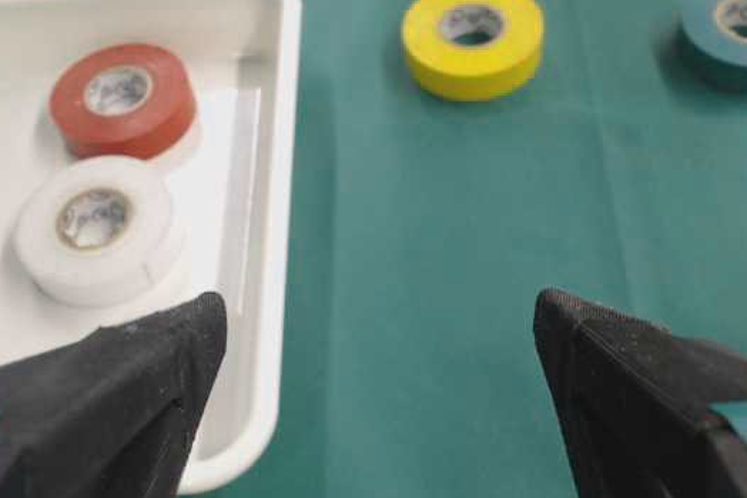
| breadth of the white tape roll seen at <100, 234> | 0.074 m |
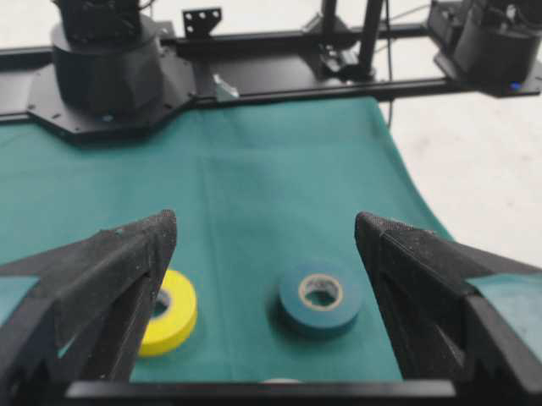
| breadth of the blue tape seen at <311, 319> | 0.070 m |
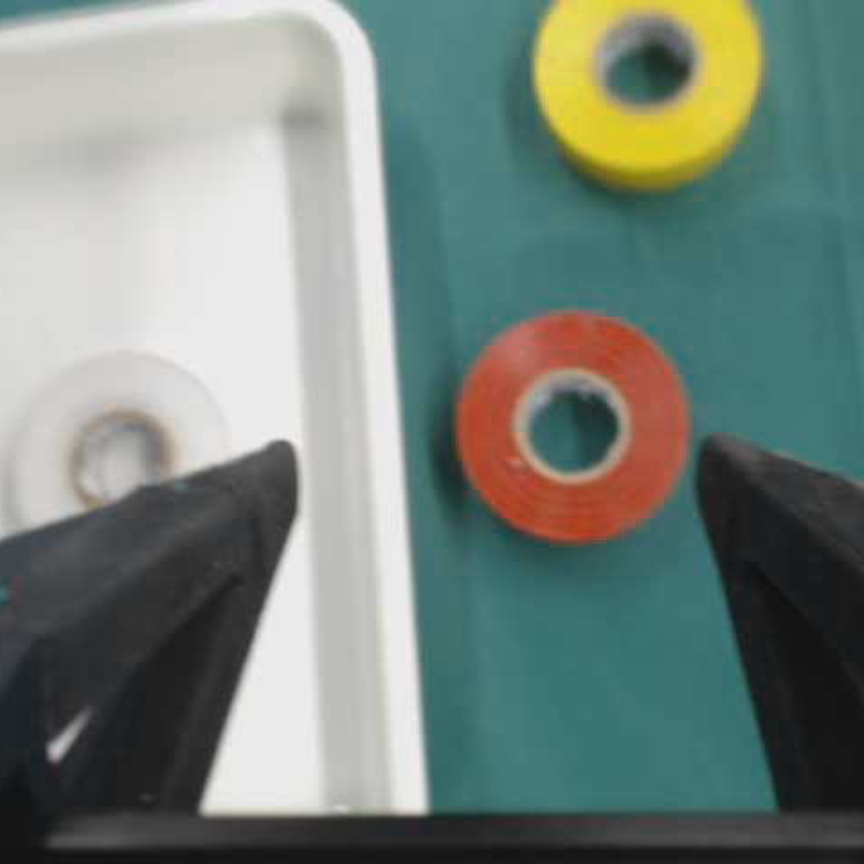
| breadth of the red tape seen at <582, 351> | 0.074 m |
